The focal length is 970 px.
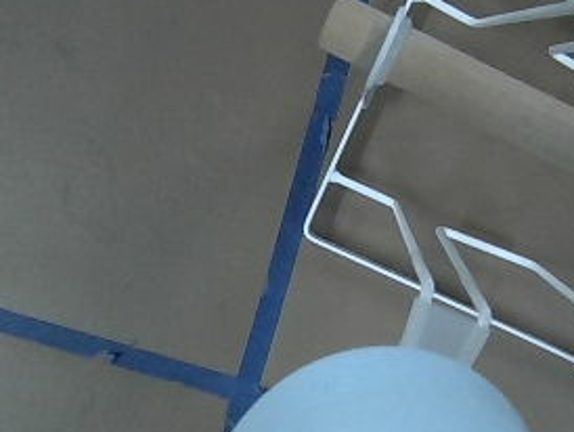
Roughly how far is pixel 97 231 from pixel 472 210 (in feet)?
0.50

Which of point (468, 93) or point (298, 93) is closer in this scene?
point (468, 93)

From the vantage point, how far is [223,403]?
16.04 inches

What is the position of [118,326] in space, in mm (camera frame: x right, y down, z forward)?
(-70, 46, 409)

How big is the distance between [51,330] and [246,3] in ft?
0.51

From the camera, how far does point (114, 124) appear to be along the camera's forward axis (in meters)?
0.40

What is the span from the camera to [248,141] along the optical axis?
39.9 centimetres

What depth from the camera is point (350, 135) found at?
15.45 inches

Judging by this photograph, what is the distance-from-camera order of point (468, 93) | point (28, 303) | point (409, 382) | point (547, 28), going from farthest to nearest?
point (28, 303), point (547, 28), point (468, 93), point (409, 382)

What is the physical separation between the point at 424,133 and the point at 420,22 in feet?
0.14

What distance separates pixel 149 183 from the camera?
40.4 cm

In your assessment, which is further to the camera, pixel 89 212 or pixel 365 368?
pixel 89 212

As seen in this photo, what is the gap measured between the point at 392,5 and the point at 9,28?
15.3cm

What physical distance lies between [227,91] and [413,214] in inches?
3.55

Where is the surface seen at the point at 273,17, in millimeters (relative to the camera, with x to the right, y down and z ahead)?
(-5, -78, 394)

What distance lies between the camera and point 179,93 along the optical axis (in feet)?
1.31

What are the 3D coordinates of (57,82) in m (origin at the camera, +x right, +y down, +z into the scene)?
(-0.092, -0.053, 0.404)

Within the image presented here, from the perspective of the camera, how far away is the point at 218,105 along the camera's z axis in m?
0.40

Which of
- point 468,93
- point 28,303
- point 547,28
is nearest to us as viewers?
point 468,93

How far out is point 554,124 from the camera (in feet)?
0.71

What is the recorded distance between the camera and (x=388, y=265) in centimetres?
39.7

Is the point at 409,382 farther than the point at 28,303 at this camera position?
No
